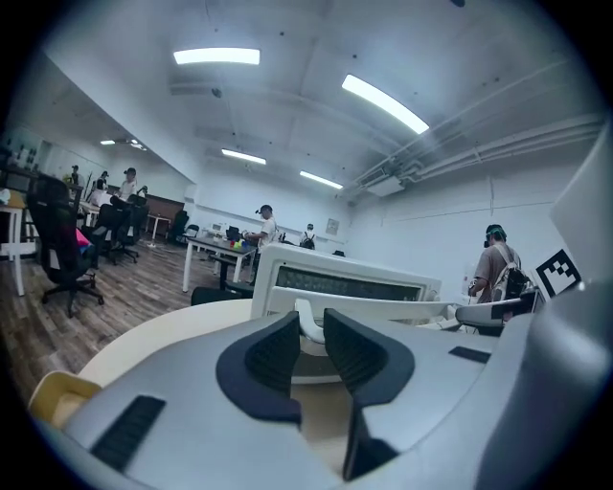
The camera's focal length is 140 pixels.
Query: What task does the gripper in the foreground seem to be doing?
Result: It seems to be gripping or reaching for a white part of the pale, frame-like object in front of it.
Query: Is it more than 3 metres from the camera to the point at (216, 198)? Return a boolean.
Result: true
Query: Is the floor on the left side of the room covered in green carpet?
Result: No, it looks like wood planks.
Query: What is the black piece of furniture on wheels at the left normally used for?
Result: It is normally used for sitting on, such as when working at a desk.
